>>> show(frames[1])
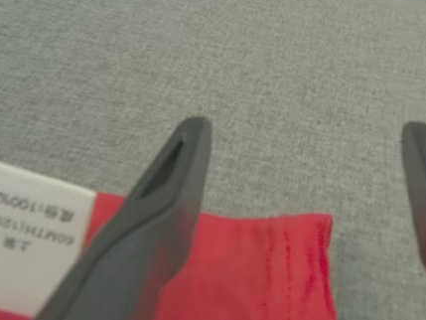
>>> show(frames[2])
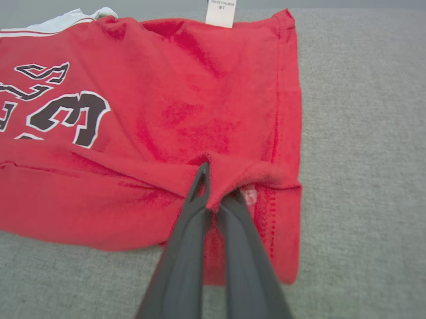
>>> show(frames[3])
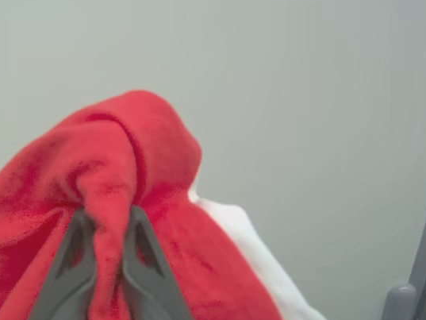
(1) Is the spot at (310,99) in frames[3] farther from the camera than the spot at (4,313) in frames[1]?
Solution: yes
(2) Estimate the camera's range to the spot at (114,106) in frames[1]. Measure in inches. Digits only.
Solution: 6.7
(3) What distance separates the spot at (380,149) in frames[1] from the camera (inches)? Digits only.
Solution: 6.2
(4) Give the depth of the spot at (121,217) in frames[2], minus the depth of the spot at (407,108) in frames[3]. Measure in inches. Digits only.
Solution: -16.4
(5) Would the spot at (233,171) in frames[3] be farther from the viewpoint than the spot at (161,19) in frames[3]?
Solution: yes
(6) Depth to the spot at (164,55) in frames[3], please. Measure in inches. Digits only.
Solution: 18.3
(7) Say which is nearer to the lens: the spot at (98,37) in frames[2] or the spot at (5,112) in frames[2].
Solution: spot at (5,112) in frames[2]
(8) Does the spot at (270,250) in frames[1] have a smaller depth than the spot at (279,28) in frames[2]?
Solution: yes
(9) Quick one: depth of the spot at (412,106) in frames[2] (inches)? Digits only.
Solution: 5.7
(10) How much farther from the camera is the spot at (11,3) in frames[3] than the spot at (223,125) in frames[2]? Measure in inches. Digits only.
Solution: 10.8
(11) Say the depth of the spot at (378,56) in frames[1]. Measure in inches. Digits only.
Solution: 7.6
